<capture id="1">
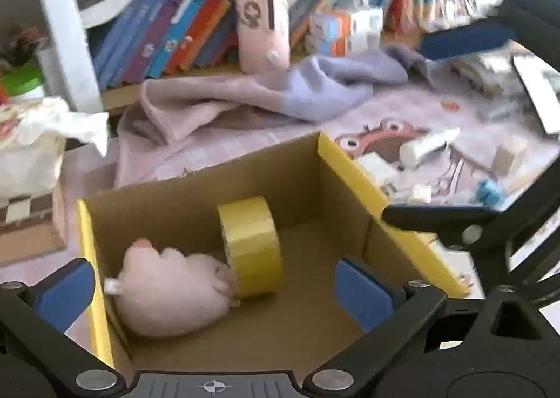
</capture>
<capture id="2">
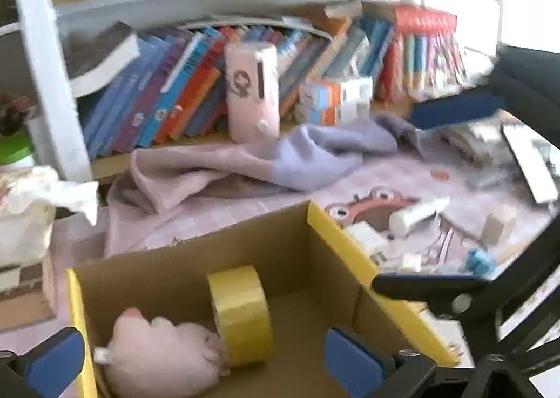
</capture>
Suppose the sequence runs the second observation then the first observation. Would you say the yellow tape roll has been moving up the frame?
yes
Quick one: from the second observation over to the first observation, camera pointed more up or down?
down
